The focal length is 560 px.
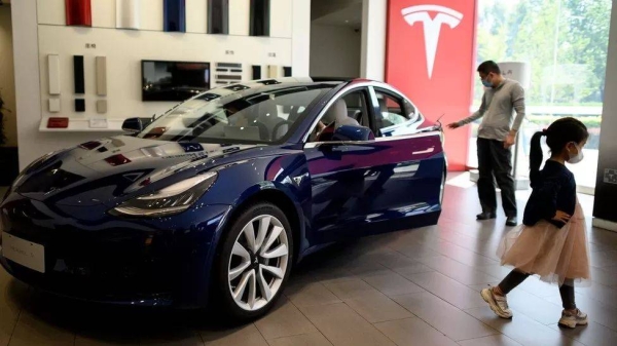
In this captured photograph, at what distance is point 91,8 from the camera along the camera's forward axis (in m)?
6.64

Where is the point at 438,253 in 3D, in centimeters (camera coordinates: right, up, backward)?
(101, -62, -436)

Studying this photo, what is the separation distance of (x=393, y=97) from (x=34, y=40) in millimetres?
4550

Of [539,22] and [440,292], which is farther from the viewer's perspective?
[539,22]

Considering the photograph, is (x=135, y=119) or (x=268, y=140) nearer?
(x=268, y=140)

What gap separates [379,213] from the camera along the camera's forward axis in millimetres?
3676

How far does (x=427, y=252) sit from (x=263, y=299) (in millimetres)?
1880

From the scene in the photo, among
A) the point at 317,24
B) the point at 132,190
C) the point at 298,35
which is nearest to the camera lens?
the point at 132,190

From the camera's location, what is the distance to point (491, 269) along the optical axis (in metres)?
3.98

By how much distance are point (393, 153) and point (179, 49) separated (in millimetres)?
4310

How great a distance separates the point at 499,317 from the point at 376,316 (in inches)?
26.9

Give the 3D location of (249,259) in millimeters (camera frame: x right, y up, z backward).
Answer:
(-293, -427, -2771)

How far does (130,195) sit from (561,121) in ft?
7.17

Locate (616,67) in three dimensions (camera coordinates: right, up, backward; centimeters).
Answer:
(292, 100, -531)

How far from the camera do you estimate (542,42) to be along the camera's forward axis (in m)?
8.80

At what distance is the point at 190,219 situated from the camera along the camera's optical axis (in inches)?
96.4

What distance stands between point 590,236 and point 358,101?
2.77 metres

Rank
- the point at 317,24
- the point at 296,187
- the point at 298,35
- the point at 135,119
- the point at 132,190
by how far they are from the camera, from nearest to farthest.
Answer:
the point at 132,190, the point at 296,187, the point at 135,119, the point at 298,35, the point at 317,24

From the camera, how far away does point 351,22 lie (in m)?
13.8

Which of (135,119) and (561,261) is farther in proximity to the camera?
(135,119)

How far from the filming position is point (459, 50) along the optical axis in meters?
9.04

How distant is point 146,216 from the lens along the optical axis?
7.89ft

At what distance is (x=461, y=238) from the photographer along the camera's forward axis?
486 centimetres
